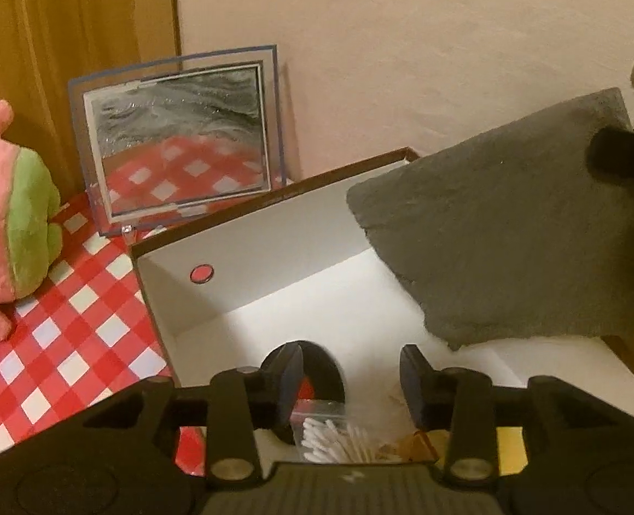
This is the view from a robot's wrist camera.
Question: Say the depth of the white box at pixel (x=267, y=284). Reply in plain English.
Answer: Approximately 14.3 inches.

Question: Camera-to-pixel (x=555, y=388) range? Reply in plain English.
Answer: About 3.2 inches from the camera.

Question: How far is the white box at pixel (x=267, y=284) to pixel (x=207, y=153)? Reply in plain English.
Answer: I get 6.0 inches.

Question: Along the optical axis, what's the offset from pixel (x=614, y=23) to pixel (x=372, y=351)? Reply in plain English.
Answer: By about 6.0 inches.

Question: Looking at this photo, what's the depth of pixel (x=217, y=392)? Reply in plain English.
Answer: It's about 3.6 inches away.

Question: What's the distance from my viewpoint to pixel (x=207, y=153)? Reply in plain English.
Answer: Pixel (x=207, y=153) sits about 15.9 inches away.

